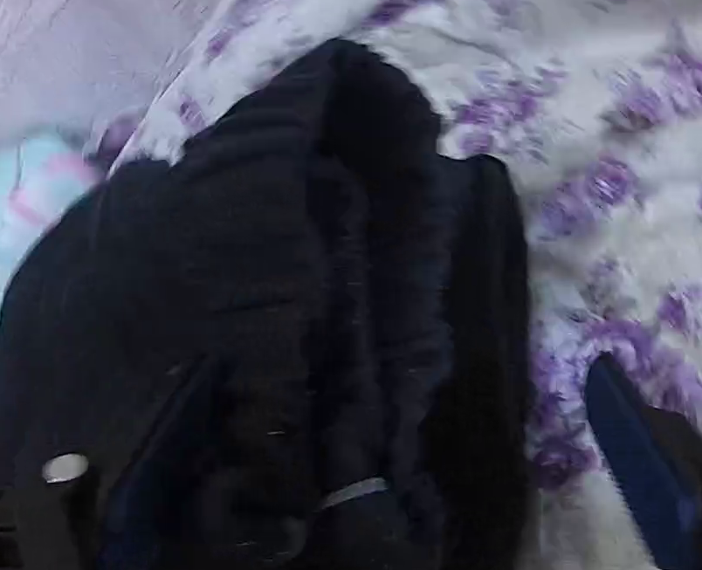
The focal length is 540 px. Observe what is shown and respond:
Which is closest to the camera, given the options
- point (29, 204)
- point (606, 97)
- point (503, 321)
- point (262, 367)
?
point (262, 367)

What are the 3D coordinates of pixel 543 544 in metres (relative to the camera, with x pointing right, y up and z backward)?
(0.049, -0.071, -0.126)

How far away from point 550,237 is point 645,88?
0.070 meters

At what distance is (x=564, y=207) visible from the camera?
181mm

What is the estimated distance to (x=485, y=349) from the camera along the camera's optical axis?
144 millimetres

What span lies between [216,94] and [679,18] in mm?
237

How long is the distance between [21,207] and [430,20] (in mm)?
401

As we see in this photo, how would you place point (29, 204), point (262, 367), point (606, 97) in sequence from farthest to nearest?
point (29, 204), point (606, 97), point (262, 367)

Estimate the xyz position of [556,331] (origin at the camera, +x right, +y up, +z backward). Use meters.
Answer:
(0.066, -0.016, -0.165)

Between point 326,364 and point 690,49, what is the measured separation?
0.569ft

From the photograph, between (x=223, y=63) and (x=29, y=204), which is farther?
(x=29, y=204)

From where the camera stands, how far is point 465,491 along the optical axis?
0.126 m

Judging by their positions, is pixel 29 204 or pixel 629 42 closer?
pixel 629 42

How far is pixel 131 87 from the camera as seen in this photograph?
0.410 m

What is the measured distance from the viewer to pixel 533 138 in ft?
0.643

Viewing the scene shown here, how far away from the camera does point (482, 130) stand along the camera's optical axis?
211mm

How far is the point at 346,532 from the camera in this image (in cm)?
9.3

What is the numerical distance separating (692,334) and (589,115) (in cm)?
9.5

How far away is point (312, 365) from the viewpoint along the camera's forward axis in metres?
0.105

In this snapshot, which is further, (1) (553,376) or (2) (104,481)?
(1) (553,376)

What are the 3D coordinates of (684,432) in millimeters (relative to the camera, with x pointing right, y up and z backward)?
(52, -25, -72)

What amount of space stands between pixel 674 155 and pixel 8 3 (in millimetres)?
493

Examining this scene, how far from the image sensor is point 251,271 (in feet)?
0.357
